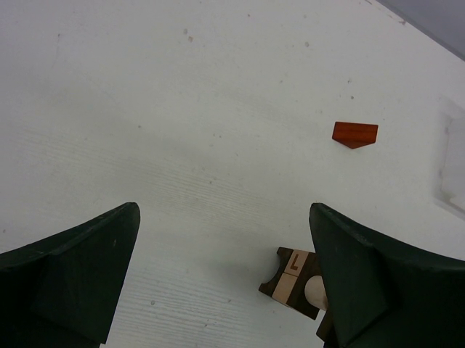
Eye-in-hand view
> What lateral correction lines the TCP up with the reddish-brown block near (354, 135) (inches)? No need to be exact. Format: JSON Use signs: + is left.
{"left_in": -7}
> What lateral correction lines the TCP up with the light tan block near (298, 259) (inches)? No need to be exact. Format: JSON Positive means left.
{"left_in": -3}
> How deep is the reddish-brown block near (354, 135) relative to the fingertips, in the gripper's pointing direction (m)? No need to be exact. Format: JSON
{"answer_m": 0.24}
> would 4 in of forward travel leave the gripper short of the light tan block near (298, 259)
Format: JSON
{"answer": false}
